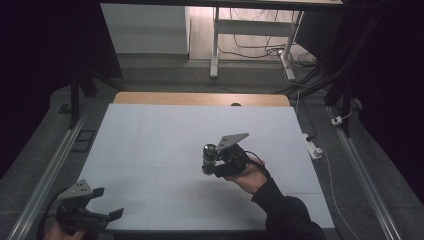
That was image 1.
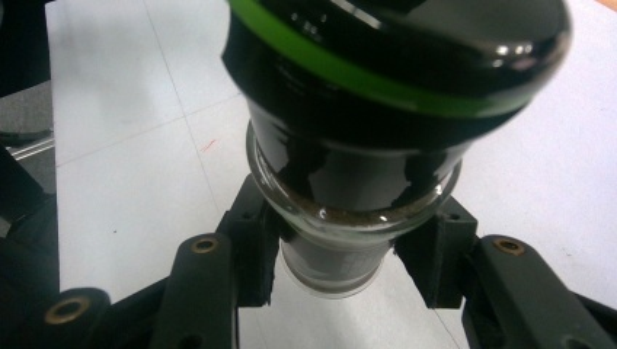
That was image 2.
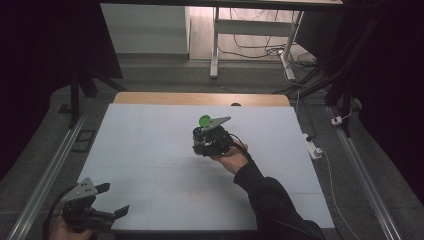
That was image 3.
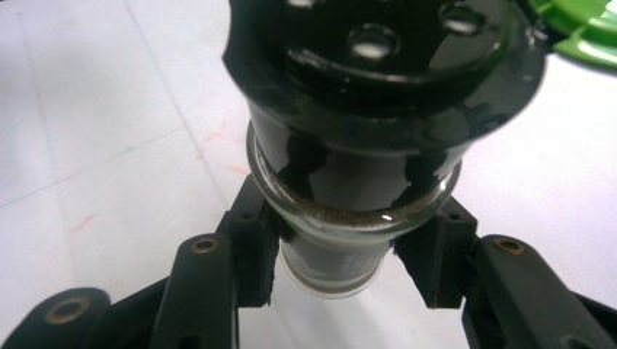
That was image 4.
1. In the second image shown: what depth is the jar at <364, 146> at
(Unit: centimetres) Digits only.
4.9
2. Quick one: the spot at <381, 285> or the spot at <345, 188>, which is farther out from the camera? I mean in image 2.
spot at <381, 285>
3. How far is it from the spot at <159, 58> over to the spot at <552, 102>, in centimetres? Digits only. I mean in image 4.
31.0
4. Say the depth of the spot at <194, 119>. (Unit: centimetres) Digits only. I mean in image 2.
26.1
